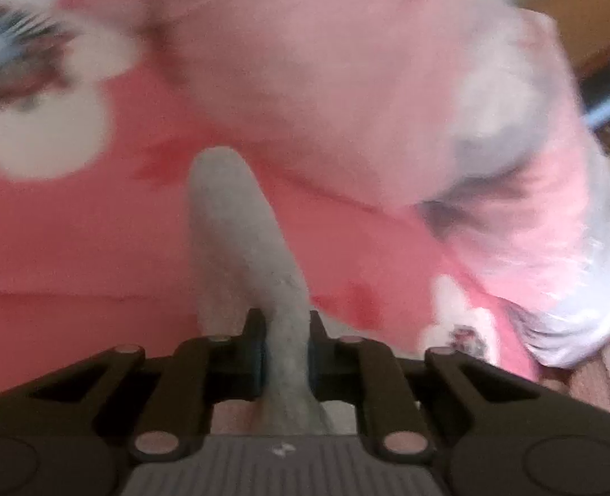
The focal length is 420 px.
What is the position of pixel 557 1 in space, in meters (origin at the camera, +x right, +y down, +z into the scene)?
(1.411, -1.303, 1.692)

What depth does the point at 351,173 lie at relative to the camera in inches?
14.99

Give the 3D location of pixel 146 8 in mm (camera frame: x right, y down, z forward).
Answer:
(-131, -199, 292)

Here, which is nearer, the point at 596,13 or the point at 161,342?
the point at 161,342

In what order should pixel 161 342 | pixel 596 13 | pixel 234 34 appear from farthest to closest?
pixel 596 13
pixel 234 34
pixel 161 342

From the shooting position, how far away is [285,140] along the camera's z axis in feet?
1.125

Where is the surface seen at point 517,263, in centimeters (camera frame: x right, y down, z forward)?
(27.2, 2.3, 49.0)

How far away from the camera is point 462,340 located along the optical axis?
0.495m

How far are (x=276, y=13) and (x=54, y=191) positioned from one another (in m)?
0.189

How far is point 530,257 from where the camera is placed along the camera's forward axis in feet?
1.544

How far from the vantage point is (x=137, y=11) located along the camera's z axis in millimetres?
291

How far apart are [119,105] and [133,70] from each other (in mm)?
39

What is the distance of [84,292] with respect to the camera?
0.205 meters

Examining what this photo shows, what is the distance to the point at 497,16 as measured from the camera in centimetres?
33.6

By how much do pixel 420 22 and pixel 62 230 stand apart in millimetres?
302

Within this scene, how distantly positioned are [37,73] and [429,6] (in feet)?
1.002

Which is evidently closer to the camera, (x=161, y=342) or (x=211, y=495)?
(x=211, y=495)

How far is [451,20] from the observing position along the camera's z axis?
309 millimetres

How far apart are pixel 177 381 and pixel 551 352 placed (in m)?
0.749

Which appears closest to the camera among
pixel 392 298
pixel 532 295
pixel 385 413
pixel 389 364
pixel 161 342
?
pixel 385 413

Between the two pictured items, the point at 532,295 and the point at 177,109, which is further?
the point at 532,295

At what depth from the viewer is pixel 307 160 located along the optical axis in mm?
362

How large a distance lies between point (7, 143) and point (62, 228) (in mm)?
64
